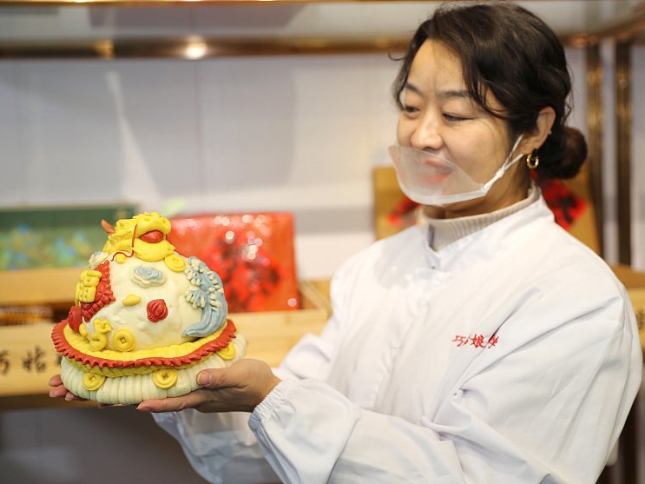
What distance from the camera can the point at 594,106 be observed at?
6.27 ft

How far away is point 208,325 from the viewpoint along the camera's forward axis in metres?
0.84

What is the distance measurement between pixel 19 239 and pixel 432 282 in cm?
122

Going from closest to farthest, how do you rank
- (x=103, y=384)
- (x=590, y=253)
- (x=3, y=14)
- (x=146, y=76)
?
1. (x=103, y=384)
2. (x=590, y=253)
3. (x=3, y=14)
4. (x=146, y=76)

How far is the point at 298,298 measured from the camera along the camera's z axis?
5.52 ft

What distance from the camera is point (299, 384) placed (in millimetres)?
879

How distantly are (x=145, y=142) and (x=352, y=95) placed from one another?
0.65 m

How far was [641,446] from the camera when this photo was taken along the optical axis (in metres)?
2.05

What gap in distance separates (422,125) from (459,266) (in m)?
0.26

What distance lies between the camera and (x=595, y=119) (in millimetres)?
1915

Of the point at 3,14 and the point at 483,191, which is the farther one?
the point at 3,14

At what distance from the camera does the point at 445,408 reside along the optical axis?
87 centimetres

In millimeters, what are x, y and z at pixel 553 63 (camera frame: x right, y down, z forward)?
(396, -305, 1012)

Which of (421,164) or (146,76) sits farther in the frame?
(146,76)

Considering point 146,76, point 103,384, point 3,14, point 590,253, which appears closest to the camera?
point 103,384

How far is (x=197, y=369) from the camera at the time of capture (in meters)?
0.81

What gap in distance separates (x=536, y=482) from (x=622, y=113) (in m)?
1.51

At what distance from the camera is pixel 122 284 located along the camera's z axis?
0.82 meters

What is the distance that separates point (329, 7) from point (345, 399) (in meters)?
1.06

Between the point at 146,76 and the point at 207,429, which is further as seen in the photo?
the point at 146,76

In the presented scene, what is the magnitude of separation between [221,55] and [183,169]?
360 millimetres

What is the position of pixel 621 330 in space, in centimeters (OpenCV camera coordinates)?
(43, 13, 85)

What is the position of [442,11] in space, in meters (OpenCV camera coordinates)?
(0.22, -0.42, 1.07)
